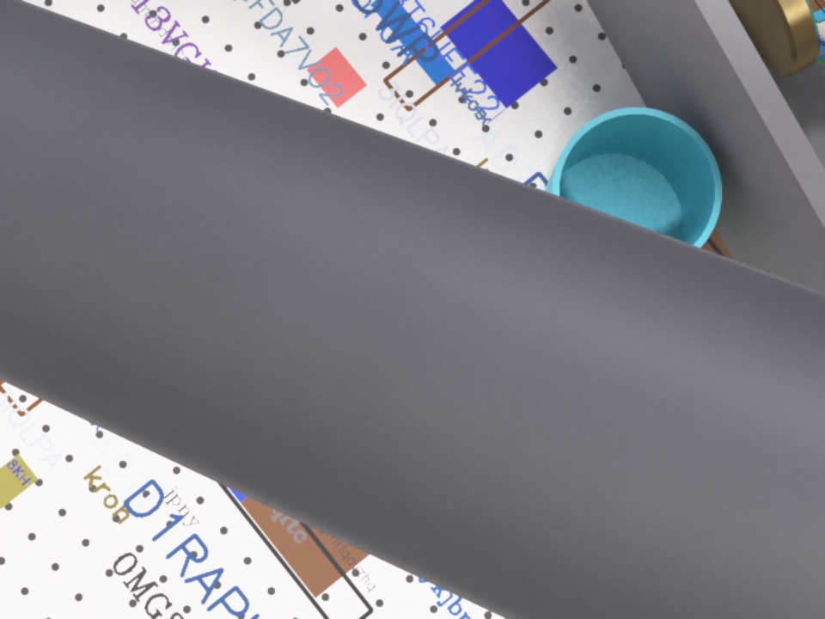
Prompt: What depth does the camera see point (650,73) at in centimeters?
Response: 82.1 centimetres.

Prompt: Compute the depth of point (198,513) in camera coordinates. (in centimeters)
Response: 84.5 centimetres.

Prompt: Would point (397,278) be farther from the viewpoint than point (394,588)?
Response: No.

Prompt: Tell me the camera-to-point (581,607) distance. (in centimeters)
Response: 24.8 centimetres.

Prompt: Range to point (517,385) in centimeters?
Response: 24.5 centimetres.

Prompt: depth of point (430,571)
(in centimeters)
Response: 26.5 centimetres.

